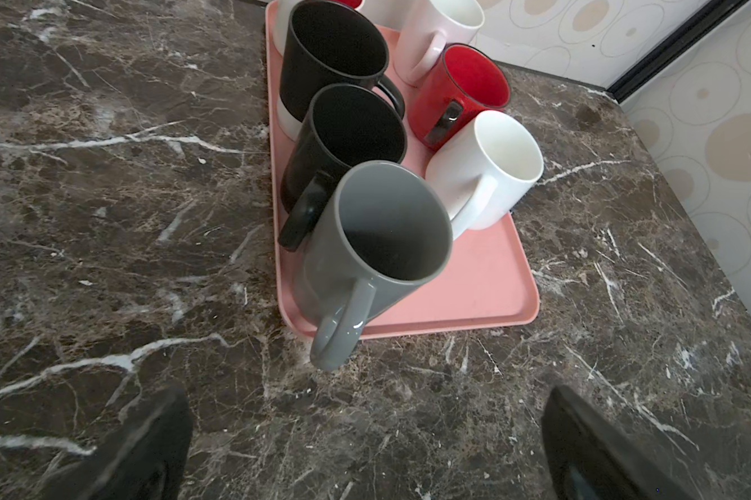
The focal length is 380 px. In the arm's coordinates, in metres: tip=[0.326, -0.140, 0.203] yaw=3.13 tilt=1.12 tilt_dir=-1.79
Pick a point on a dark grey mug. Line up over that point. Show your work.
Dark grey mug: at (356, 266)
Where the gripper would land: (241, 454)
Gap right in the picture ≈ 0.031 m
Gap up in the picture ≈ 0.077 m
Picture right, in the arm's axes = (cos(yaw), sin(yaw)) = (cos(3.13), sin(3.13)) = (-1.000, 0.012)
Picture up, in the arm's axes = (-sin(yaw), cos(yaw)) = (-0.012, -1.000)
Move = gap right * picture right + gap up * picture up = 0.031 * (-1.000, 0.012) + 0.077 * (-0.012, -1.000) = (-0.032, -0.077) m
New position = tip + move = (0.326, -0.140) + (-0.032, -0.077) = (0.294, -0.217) m
Length of the move = sqrt((-0.032)^2 + (-0.077)^2) = 0.083 m
Lined up before moving (within 0.02 m)? 0.083 >= 0.02, so no
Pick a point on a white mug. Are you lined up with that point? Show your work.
White mug: at (483, 170)
Where the gripper would land: (241, 454)
Gap right in the picture ≈ 0.168 m
Gap up in the picture ≈ 0.201 m
Picture right, in the arm's axes = (cos(yaw), sin(yaw)) = (cos(3.13), sin(3.13)) = (-1.000, 0.012)
Picture up, in the arm's axes = (-sin(yaw), cos(yaw)) = (-0.012, -1.000)
Move = gap right * picture right + gap up * picture up = 0.168 * (-1.000, 0.012) + 0.201 * (-0.012, -1.000) = (-0.170, -0.199) m
New position = tip + move = (0.326, -0.140) + (-0.170, -0.199) = (0.156, -0.339) m
Length of the move = sqrt((-0.170)^2 + (-0.199)^2) = 0.262 m
Lined up (within 0.02 m)? 0.262 >= 0.02, so no
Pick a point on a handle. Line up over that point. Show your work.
Handle: at (341, 327)
Where the gripper would land: (241, 454)
Gap right in the picture ≈ 0.028 m
Gap up in the picture ≈ 0.049 m
Picture right, in the arm's axes = (cos(yaw), sin(yaw)) = (cos(3.13), sin(3.13)) = (-1.000, 0.012)
Picture up, in the arm's axes = (-sin(yaw), cos(yaw)) = (-0.012, -1.000)
Move = gap right * picture right + gap up * picture up = 0.028 * (-1.000, 0.012) + 0.049 * (-0.012, -1.000) = (-0.029, -0.049) m
New position = tip + move = (0.326, -0.140) + (-0.029, -0.049) = (0.297, -0.189) m
Length of the move = sqrt((-0.029)^2 + (-0.049)^2) = 0.057 m
Lined up before moving (within 0.02 m)? 0.057 >= 0.02, so no
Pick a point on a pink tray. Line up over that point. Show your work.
Pink tray: at (483, 294)
Where the gripper would land: (241, 454)
Gap right in the picture ≈ 0.212 m
Gap up in the picture ≈ 0.125 m
Picture right, in the arm's axes = (cos(yaw), sin(yaw)) = (cos(3.13), sin(3.13)) = (-1.000, 0.012)
Picture up, in the arm's axes = (-sin(yaw), cos(yaw)) = (-0.012, -1.000)
Move = gap right * picture right + gap up * picture up = 0.212 * (-1.000, 0.012) + 0.125 * (-0.012, -1.000) = (-0.213, -0.122) m
New position = tip + move = (0.326, -0.140) + (-0.213, -0.122) = (0.113, -0.262) m
Length of the move = sqrt((-0.213)^2 + (-0.122)^2) = 0.245 m
Lined up before moving (within 0.02 m)? 0.245 >= 0.02, so no
